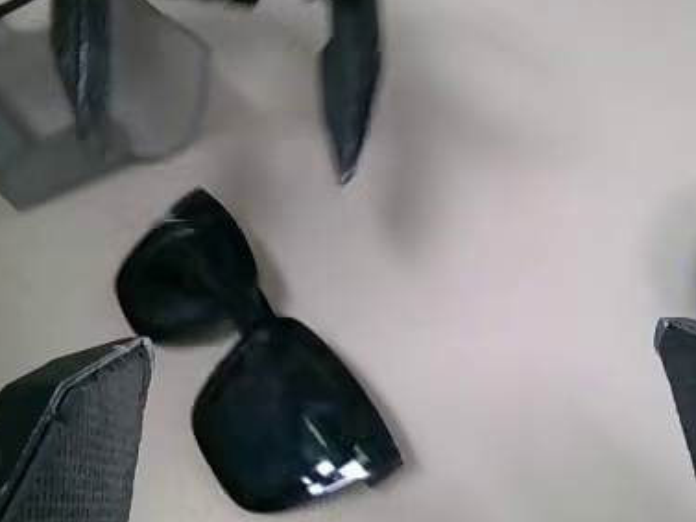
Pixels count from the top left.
1. Please report the distance between the lens and the spot at (x=185, y=297). (Unit: cm) Write numbers in words.
twenty-seven centimetres
2. Camera-to-spot at (x=270, y=476) range in cm? Write numbers in words.
twenty-two centimetres
3. i need the depth for the spot at (x=161, y=310)
(Unit: cm) Write numbers in words.
twenty-seven centimetres
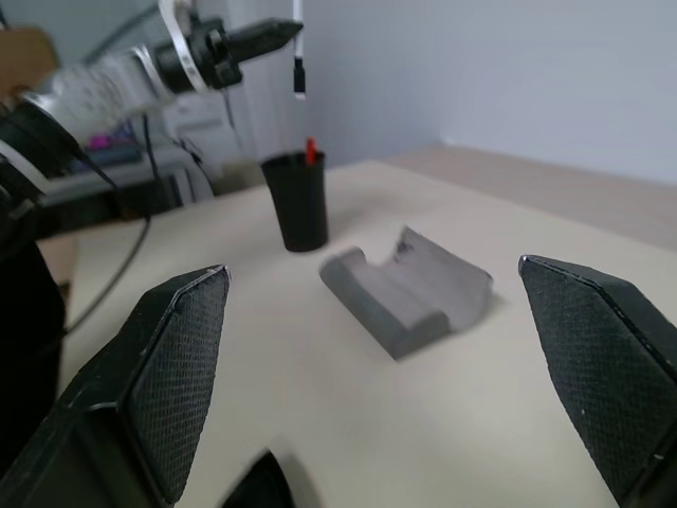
4. Please report the distance between the lens and the spot at (x=180, y=289). (Unit: cm) Write numbers in words.
eight centimetres
5. Camera-to-spot at (x=183, y=93) range in cm? Write numbers in words.
forty-four centimetres
6. i need the depth for the spot at (x=353, y=252)
(Unit: cm) Write numbers in words.
forty-seven centimetres
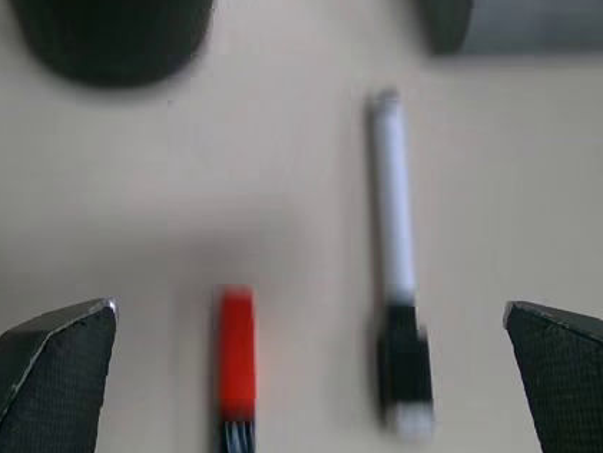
7. Please report the distance between the lens and the spot at (x=347, y=149). (Unit: cm) Write numbers in words.
nineteen centimetres
8. Camera-to-spot at (x=111, y=76) range in cm? Write numbers in words.
seventeen centimetres
9. i need the depth for the spot at (x=513, y=334)
(Unit: cm) Write numbers in words.
ten centimetres
